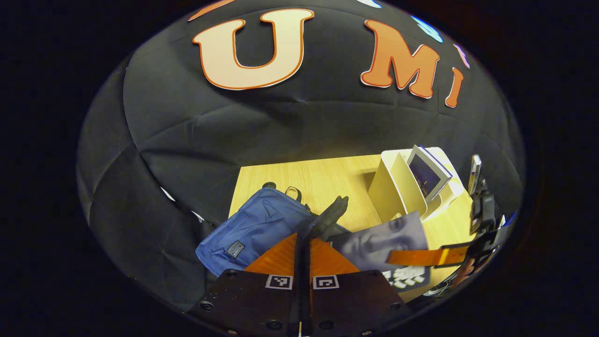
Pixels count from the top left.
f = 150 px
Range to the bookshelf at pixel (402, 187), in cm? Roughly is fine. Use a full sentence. The bookshelf at pixel (402, 187) appears at a camera distance of 43 centimetres.
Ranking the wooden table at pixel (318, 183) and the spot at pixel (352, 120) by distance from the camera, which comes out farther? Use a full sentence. Measured from the camera, the farther of the wooden table at pixel (318, 183) and the spot at pixel (352, 120) is the wooden table at pixel (318, 183).
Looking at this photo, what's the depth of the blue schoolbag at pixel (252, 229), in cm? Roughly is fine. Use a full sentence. The camera is separated from the blue schoolbag at pixel (252, 229) by 26 centimetres.
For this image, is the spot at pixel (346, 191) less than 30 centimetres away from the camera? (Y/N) N
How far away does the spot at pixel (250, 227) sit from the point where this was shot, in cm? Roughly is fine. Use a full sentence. The spot at pixel (250, 227) is at a depth of 26 centimetres.
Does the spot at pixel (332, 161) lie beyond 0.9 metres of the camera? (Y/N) N
